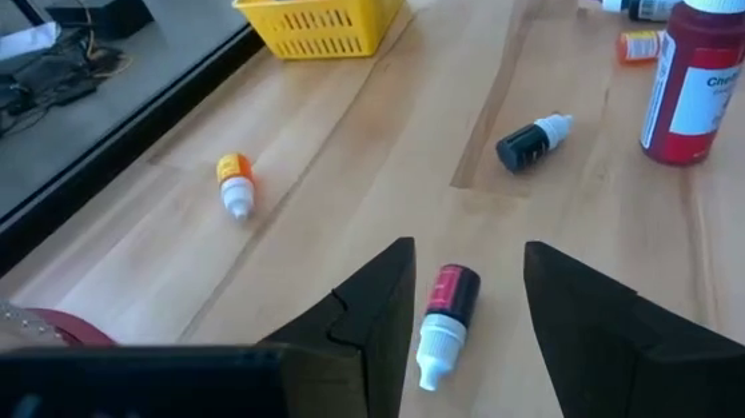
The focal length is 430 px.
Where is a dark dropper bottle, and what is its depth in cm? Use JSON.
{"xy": [533, 144], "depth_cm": 22.6}
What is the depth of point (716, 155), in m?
0.21
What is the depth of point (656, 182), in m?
0.21
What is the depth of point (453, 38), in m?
0.32
